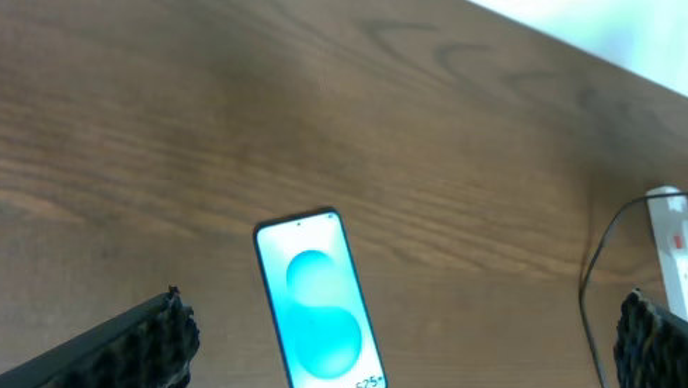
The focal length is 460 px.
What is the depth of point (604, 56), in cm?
71.5
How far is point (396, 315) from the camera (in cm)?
40.8
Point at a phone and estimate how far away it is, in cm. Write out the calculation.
Position in the image: (318, 308)
Edge pixels: (274, 326), (363, 302)
Size in the image = √((363 - 274)² + (326 - 302)²) = 92 px
Actual size ≈ 7.4 cm
Depth = focal length · actual size / size in the image = 460 · 7.4 / 92 = 37.0 cm
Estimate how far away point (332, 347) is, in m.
0.36
